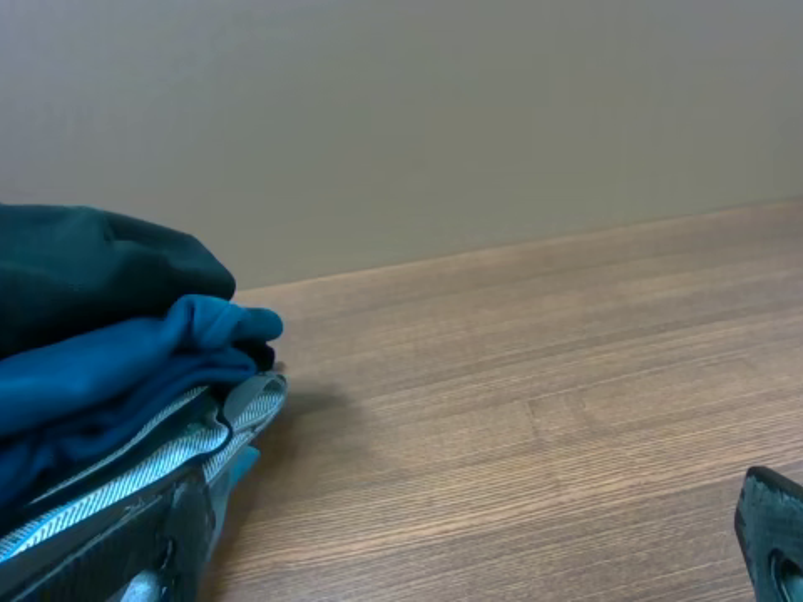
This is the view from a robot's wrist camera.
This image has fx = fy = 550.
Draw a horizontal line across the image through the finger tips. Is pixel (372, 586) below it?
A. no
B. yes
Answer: B
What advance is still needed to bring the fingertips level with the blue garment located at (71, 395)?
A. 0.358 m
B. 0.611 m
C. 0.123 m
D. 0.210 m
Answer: C
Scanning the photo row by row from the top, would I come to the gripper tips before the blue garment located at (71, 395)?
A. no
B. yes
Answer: A
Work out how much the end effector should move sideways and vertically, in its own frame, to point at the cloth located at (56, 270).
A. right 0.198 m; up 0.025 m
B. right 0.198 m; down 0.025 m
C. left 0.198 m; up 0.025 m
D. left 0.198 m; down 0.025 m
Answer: D
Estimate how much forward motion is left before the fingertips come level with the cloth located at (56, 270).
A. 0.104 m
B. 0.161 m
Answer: B
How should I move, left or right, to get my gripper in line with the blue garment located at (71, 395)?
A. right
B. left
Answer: B
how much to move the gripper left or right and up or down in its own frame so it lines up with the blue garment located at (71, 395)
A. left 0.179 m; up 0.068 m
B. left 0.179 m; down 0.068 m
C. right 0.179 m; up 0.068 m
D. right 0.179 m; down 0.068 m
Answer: B
